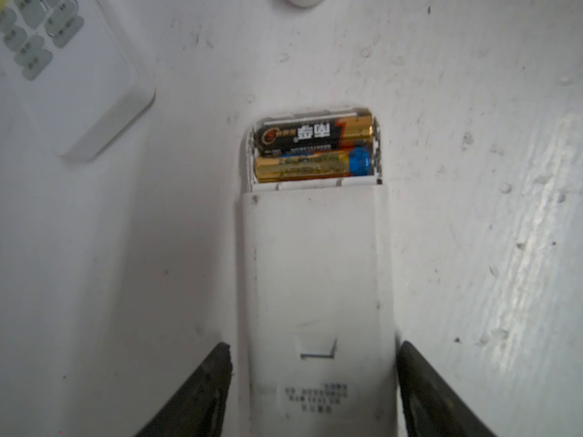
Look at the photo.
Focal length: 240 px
The scuffed counter at pixel (493, 189) sits 8.3 centimeters from the camera.
The white remote at pixel (315, 283) sits 8.8 centimeters from the camera.
The batteries at pixel (313, 149) sits 8.9 centimeters from the camera.
Pixel (491, 350) sits 8.6 centimeters from the camera.
